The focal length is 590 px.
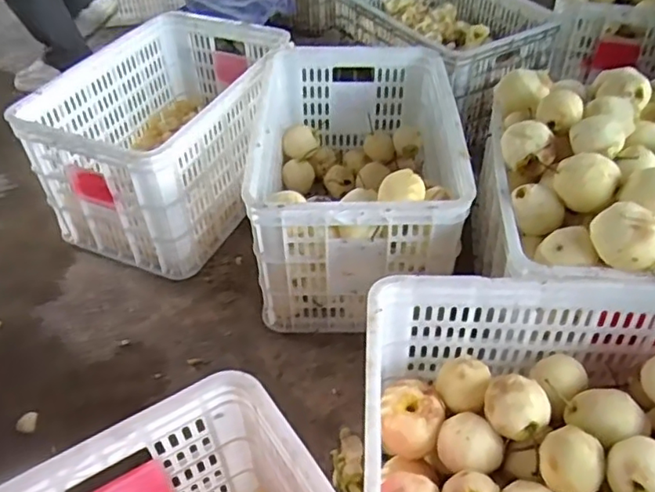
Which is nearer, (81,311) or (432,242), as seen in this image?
(432,242)

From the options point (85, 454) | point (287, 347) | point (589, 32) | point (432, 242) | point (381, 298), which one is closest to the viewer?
point (85, 454)

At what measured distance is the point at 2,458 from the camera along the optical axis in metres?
0.909

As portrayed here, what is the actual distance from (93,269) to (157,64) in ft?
1.762

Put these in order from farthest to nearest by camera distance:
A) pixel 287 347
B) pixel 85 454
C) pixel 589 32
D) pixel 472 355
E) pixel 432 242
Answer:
pixel 589 32, pixel 287 347, pixel 432 242, pixel 472 355, pixel 85 454

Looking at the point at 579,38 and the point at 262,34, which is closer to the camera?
the point at 262,34

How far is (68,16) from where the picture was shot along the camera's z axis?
65.06 inches

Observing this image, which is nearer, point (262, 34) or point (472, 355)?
point (472, 355)

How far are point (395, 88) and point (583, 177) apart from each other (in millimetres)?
580

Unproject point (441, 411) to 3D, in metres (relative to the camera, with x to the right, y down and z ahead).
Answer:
(0.149, 0.217, 0.772)

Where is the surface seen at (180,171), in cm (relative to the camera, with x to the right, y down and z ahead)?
(-26.4, -13.4, 105.9)

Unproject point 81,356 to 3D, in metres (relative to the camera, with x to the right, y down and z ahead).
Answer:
(-0.422, 0.190, 1.012)

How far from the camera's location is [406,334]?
2.687 feet

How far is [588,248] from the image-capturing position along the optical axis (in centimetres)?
79.4

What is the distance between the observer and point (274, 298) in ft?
3.389

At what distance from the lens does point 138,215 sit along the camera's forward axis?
109.0cm

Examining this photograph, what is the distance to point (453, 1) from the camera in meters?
1.679

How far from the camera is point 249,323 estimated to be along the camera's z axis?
108.1cm

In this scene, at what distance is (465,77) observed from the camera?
1334 millimetres

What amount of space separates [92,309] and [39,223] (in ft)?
1.027

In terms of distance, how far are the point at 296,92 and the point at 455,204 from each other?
0.546m

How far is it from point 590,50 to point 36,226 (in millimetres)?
1412

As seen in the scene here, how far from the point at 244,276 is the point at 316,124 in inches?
15.18
